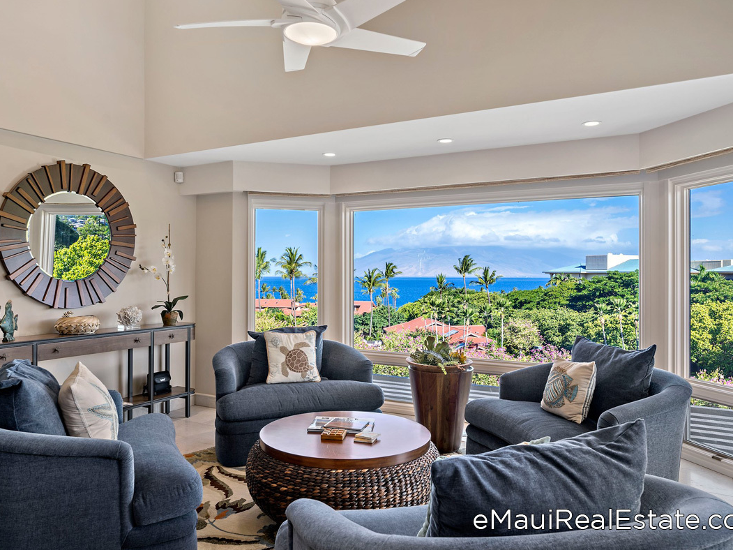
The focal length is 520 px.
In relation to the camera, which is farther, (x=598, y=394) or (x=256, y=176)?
(x=256, y=176)

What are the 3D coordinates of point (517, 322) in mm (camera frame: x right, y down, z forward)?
(1341, 426, 4660)

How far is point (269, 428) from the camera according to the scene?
9.41ft

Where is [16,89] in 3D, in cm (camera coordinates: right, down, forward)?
(-259, -137, 383)

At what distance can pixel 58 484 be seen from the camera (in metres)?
1.84

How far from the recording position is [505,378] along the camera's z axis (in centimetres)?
363

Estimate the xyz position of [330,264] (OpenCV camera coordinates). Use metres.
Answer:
(-0.36, -0.11, 5.32)

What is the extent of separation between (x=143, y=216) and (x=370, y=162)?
86.7 inches

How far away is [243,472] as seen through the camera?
3.41 meters

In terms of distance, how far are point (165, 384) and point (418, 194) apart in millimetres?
2939

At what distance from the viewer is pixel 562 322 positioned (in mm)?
4528

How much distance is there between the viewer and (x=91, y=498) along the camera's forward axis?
6.14 feet

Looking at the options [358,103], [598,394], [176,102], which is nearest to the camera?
[598,394]

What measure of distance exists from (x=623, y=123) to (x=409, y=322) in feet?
8.07

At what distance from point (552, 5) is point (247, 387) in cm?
329

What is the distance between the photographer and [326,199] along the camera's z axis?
535cm

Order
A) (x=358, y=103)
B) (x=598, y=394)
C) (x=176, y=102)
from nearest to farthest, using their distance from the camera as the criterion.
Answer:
(x=598, y=394) → (x=358, y=103) → (x=176, y=102)

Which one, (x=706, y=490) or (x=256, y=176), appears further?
(x=256, y=176)

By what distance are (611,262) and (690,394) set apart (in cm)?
182

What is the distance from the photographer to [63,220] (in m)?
4.22

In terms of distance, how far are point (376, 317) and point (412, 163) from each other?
1.52m

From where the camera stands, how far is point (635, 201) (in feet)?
14.0

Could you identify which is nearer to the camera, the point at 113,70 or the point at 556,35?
the point at 556,35
